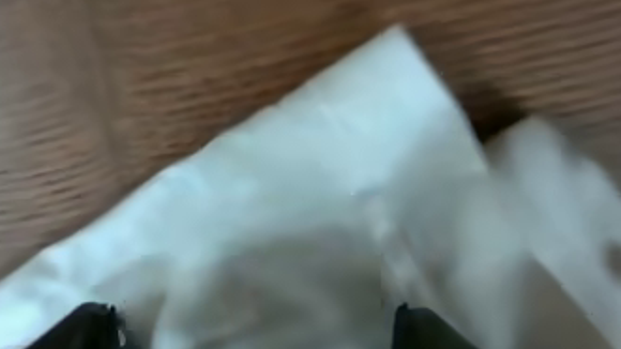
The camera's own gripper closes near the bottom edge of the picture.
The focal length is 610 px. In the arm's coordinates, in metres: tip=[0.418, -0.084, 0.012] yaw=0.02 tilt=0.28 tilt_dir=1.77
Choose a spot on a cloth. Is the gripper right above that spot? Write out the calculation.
Cloth: pixel (346, 212)
Going straight down, the gripper lands at: (260, 278)
Offset right in the picture ≈ 0.015 m
Offset up in the picture ≈ 0.014 m
Picture right, in the arm's axes = (cos(yaw), sin(yaw)) = (cos(0.02), sin(0.02)) = (1.000, 0.020)
Picture up, in the arm's axes = (-sin(yaw), cos(yaw)) = (-0.020, 1.000)
Move = offset right × picture right + offset up × picture up = 0.015 × (1.000, 0.020) + 0.014 × (-0.020, 1.000) = (0.015, 0.014) m
New position = tip + move = (0.418, -0.084) + (0.015, 0.014) = (0.433, -0.070) m
Distance to move = √(0.015² + 0.014²) = 0.021 m
Lined up (within 0.02 m)? 0.021 ≥ 0.02, so no
